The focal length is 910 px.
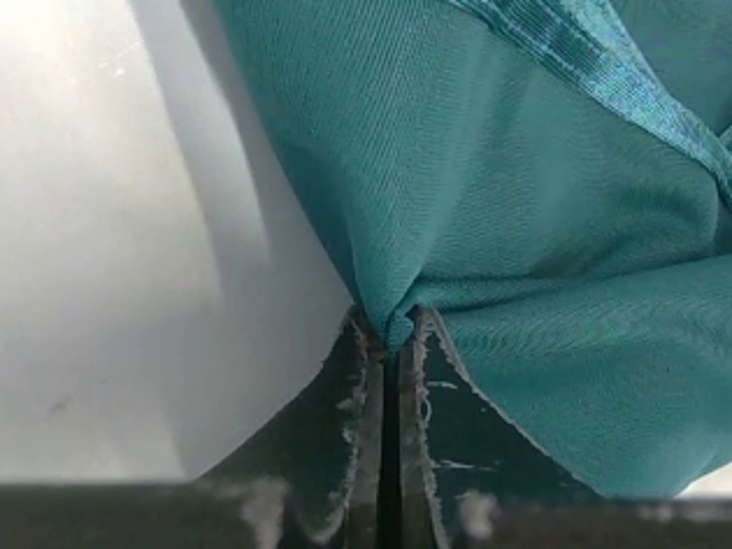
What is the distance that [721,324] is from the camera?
0.190 m

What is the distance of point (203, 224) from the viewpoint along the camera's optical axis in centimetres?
13.5

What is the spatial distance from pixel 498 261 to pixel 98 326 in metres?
0.071

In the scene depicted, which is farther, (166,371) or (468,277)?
(468,277)

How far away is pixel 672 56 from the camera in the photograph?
187 millimetres

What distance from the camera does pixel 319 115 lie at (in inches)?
5.08

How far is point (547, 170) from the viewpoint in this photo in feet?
0.544

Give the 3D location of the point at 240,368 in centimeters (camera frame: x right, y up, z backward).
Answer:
(-2.0, -1.5, -14.5)

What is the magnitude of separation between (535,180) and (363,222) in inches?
1.69

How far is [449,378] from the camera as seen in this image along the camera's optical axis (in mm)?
112

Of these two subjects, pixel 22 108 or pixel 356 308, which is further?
pixel 356 308

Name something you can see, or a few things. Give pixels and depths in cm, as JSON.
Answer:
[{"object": "napkin", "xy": [582, 5], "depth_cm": 15.8}]

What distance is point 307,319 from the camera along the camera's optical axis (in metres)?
0.150

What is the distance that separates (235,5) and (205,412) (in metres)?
0.062

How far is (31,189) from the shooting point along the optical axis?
118mm

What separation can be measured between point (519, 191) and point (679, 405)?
60mm

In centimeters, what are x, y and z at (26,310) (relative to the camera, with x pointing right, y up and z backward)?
(-4.5, -0.5, -12.2)

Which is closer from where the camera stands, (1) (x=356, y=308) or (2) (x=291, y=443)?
(2) (x=291, y=443)
